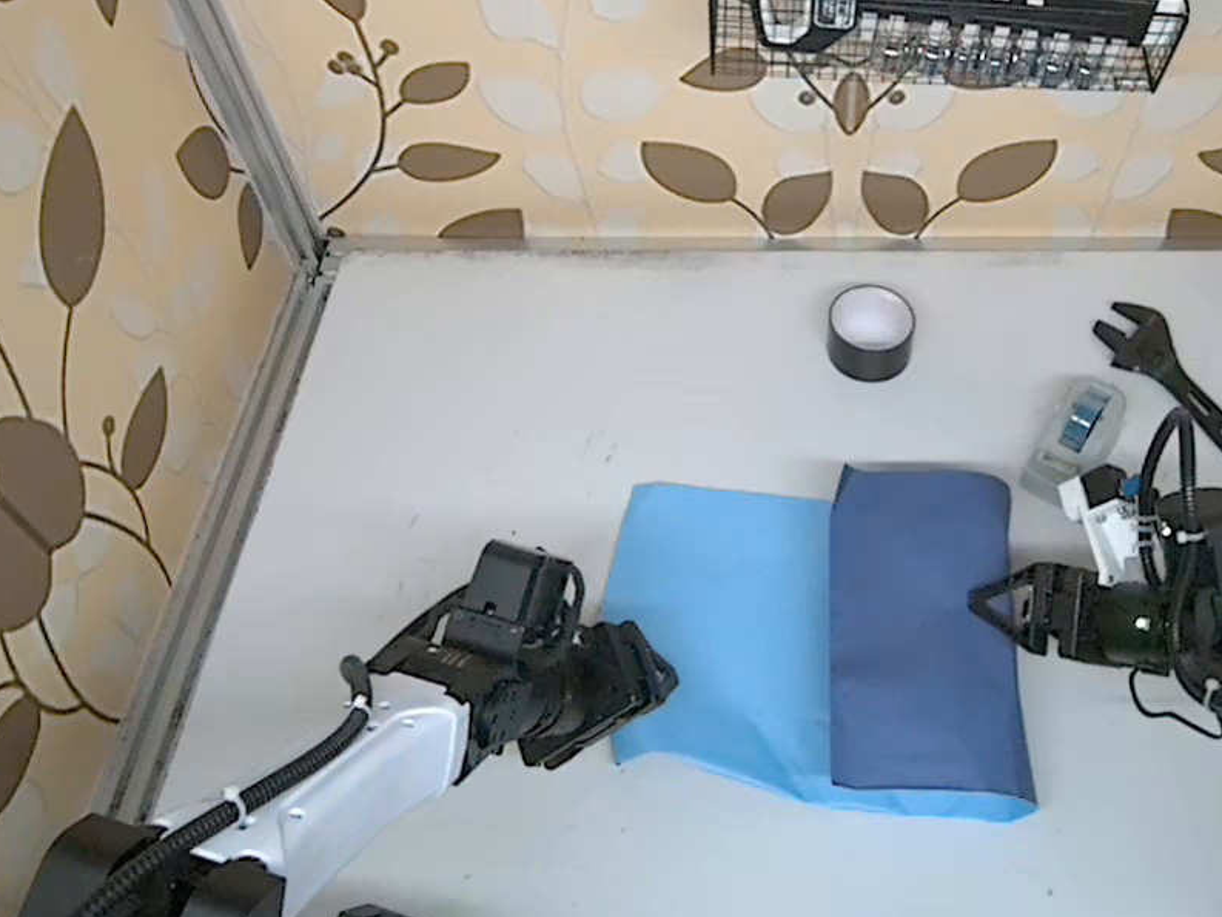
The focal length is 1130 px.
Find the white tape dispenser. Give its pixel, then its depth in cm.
(1084, 423), 102.1 cm
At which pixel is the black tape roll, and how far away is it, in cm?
(869, 327), 114.6 cm
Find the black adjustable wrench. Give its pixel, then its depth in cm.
(1142, 339), 113.1 cm
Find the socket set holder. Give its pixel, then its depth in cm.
(948, 11), 87.2 cm
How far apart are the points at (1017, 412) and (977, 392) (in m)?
0.042
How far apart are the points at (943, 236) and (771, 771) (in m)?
0.627
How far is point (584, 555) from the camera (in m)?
0.998
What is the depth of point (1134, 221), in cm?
123.4
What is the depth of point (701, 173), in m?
1.190
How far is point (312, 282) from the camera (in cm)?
124.4
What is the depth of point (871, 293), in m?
1.126
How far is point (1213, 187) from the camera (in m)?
1.203
